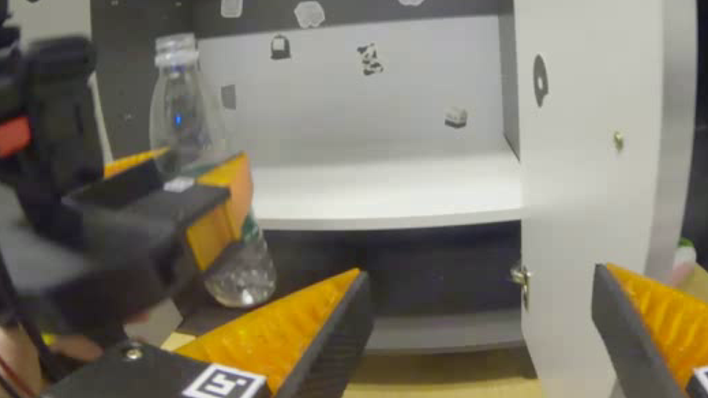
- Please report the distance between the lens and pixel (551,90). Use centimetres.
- Pixel (551,90) sits about 26.3 centimetres away.
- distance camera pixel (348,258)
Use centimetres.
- I'd say 73.6 centimetres.
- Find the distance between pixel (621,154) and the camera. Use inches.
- Roughly 6.5 inches from the viewpoint.
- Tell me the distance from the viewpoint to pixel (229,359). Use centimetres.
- Roughly 10.8 centimetres.
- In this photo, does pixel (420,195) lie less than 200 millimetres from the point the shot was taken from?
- No.
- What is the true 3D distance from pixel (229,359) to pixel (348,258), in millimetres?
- Around 632 millimetres, point to point.
